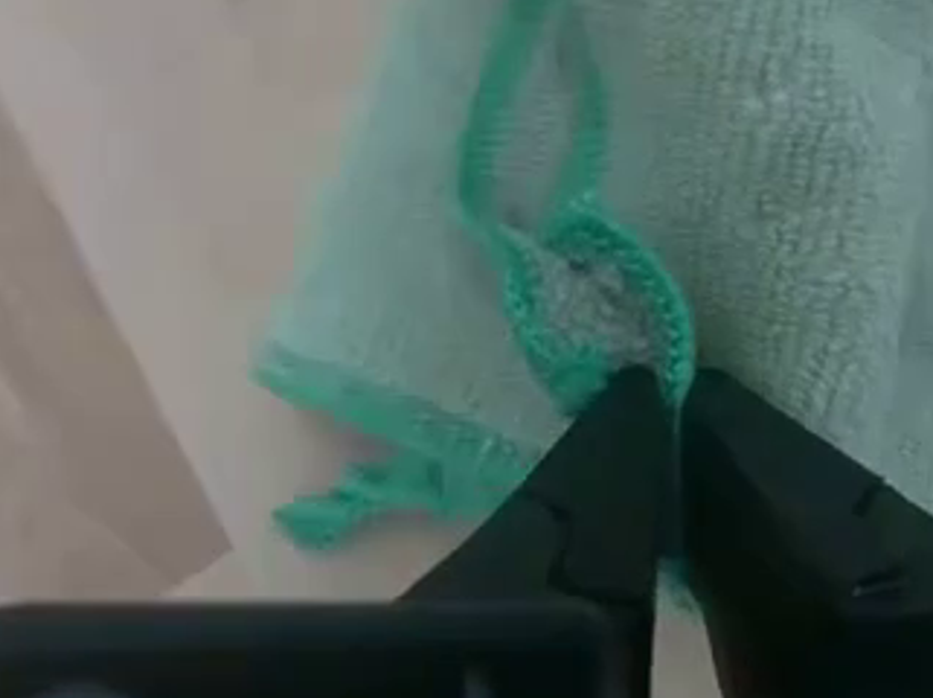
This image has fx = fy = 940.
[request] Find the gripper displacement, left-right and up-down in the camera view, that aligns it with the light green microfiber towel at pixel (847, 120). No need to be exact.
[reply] Right 24 millimetres, then up 28 millimetres.
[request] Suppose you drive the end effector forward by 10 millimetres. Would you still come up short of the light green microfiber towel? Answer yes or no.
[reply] Yes.
